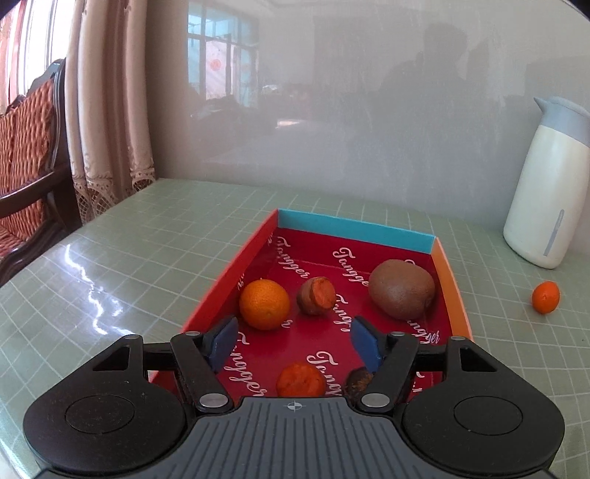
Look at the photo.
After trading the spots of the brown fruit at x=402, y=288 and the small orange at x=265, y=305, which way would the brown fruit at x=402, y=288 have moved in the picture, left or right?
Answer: left
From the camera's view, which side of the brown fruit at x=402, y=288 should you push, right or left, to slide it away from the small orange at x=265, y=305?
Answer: left
